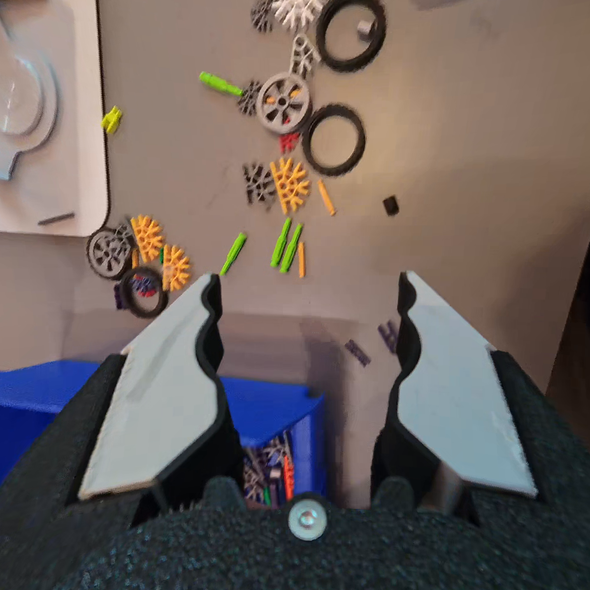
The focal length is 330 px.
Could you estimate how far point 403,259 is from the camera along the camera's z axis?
0.230 meters

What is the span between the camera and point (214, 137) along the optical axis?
26.4 centimetres

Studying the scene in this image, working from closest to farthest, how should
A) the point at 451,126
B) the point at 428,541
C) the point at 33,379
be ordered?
the point at 428,541
the point at 451,126
the point at 33,379

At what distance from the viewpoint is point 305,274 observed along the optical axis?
0.255 metres

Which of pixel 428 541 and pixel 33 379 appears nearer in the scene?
pixel 428 541

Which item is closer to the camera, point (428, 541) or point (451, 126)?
point (428, 541)

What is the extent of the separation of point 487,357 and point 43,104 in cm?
38.1

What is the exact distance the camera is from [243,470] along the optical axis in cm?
28.2

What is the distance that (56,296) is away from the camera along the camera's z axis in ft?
1.107

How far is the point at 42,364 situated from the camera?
1.065 feet

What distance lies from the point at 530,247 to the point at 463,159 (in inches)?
2.80

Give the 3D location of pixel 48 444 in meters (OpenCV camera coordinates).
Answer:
(-0.049, 0.030, 0.069)

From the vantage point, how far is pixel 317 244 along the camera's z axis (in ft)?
0.815

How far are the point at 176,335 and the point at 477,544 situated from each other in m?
0.083

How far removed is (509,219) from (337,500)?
25.2 cm

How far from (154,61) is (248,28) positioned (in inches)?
3.17

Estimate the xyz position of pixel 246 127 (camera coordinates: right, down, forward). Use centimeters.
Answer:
(-3.5, -12.4, 25.5)

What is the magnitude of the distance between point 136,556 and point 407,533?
0.039 metres

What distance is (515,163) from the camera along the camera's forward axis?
0.202m

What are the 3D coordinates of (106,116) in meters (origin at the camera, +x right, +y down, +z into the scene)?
(-0.150, -0.143, 0.284)

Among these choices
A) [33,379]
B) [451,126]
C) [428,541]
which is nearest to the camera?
[428,541]

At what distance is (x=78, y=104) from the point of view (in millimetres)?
295
